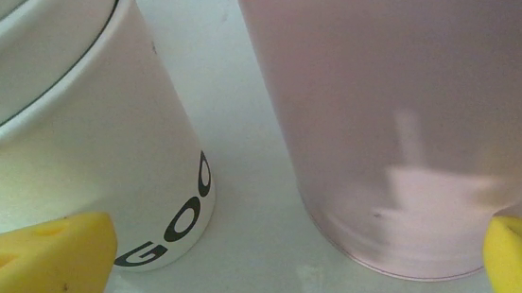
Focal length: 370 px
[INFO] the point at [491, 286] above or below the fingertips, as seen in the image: below
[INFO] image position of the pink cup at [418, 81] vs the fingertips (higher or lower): higher
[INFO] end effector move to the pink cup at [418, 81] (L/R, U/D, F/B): 19 mm to the right / 48 mm up / 14 mm back
